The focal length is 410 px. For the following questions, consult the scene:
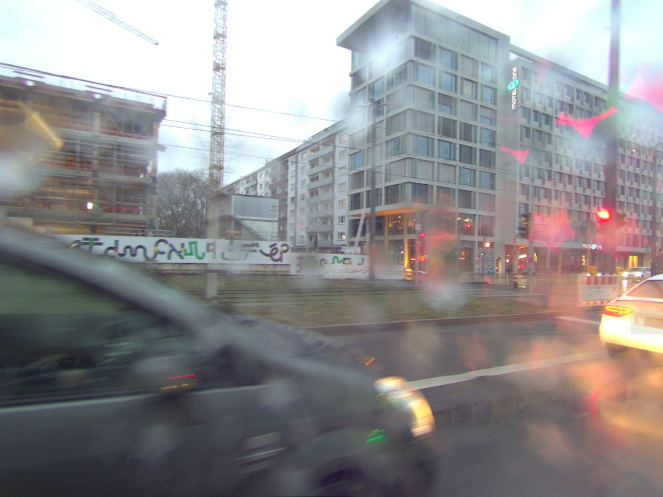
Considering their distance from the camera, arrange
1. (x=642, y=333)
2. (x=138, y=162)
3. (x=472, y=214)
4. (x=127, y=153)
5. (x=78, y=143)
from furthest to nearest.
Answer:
(x=472, y=214)
(x=138, y=162)
(x=127, y=153)
(x=78, y=143)
(x=642, y=333)

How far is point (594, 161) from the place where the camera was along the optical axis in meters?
73.9

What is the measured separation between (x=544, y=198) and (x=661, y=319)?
68.6 meters

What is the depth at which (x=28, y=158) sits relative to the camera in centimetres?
3617

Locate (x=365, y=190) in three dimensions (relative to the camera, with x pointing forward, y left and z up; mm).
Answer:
(61298, -5051, 8325)

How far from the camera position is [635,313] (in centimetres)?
533

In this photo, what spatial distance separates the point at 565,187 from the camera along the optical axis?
6933 cm

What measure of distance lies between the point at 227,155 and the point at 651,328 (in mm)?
8679

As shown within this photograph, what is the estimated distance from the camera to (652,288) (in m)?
5.31

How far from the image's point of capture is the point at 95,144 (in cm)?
3855

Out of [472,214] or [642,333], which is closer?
[642,333]

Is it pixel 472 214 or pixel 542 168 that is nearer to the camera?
pixel 472 214

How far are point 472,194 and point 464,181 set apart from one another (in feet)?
7.83

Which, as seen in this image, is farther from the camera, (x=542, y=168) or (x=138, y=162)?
(x=542, y=168)

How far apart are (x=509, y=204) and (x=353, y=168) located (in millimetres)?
24119

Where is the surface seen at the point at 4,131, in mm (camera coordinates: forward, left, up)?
(36899, 30337, 10431)

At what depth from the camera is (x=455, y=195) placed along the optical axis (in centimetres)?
5812

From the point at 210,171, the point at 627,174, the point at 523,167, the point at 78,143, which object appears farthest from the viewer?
the point at 627,174

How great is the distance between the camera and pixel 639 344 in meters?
5.22

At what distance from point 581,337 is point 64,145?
164 feet

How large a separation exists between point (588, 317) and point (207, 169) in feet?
26.5

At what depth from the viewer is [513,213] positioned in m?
61.8

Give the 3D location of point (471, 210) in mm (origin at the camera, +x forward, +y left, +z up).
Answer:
(60412, -20401, 5358)
